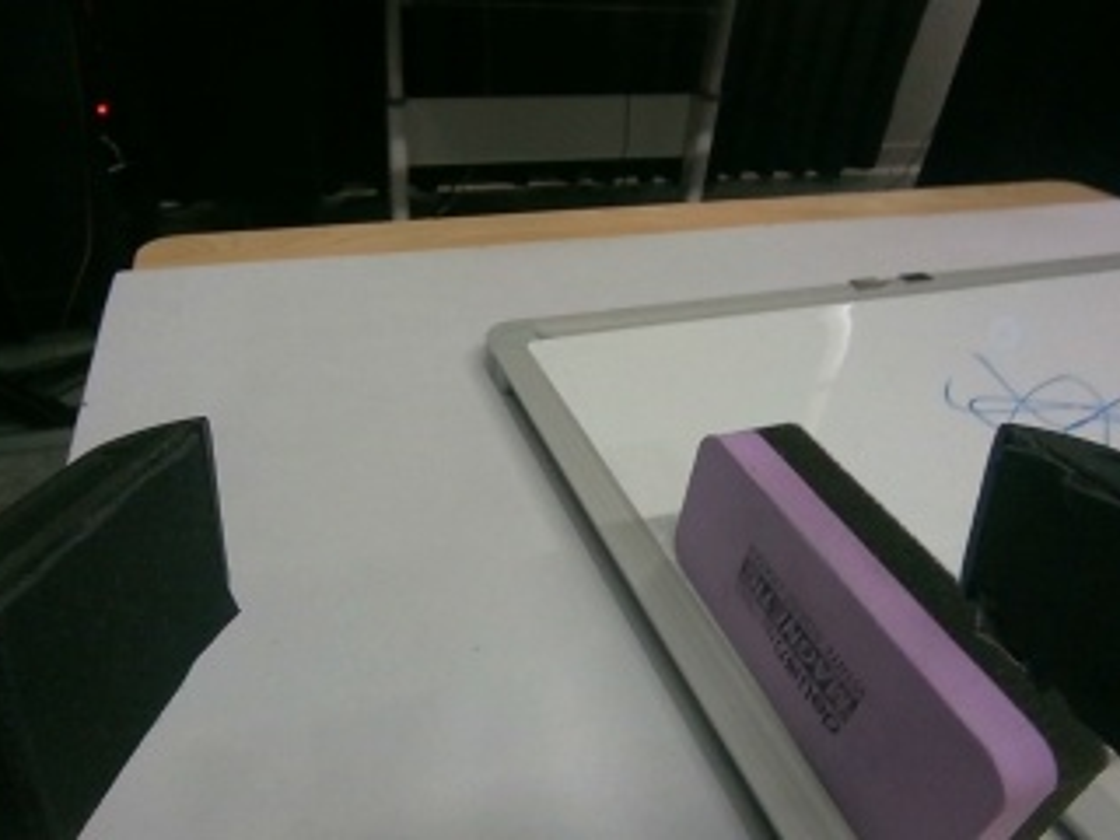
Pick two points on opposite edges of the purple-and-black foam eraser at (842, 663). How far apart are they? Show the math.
Physical size ≈ 5.5 cm
Endpoints: (782, 718), (947, 571)
Size in pixels = √((947 − 782)² + (718 − 571)²) = 221 px
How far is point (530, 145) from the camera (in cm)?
185.4
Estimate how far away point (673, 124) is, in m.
1.900
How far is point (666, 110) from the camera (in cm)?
187.3
